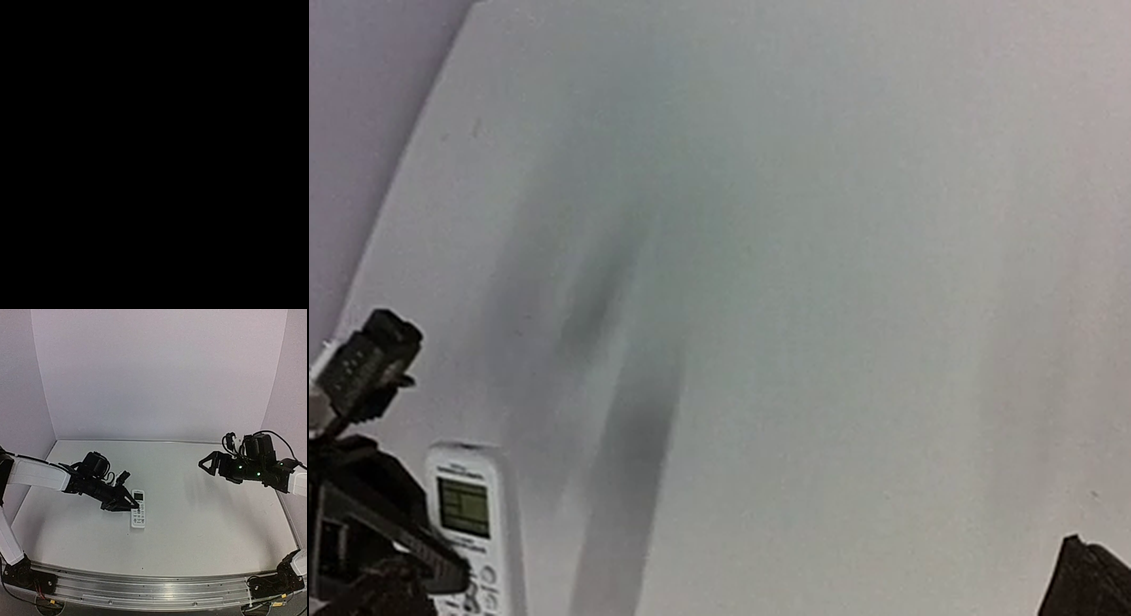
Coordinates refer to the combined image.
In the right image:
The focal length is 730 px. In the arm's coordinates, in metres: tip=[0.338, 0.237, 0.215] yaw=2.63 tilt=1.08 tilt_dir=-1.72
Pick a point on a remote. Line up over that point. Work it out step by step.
Remote: at (475, 574)
Where the gripper would land: (1046, 583)
Error right in the image ~ -0.223 m
Error up in the image ~ 0.011 m
Image right, in the arm's axes = (cos(yaw), sin(yaw)) = (cos(2.63), sin(2.63)) = (-0.872, 0.490)
Image up, in the arm's axes = (-sin(yaw), cos(yaw)) = (-0.490, -0.872)
Move = error right * image right + error up * image up = -0.223 * (-0.872, 0.490) + 0.011 * (-0.490, -0.872) = (0.189, -0.119) m
Target = tip + move = (0.338, 0.237) + (0.189, -0.119) = (0.527, 0.118) m
Length of the move = sqrt(0.189**2 + (-0.119)**2) = 0.223 m
Lined up already (within 0.02 m)? 0.223 >= 0.02, so no
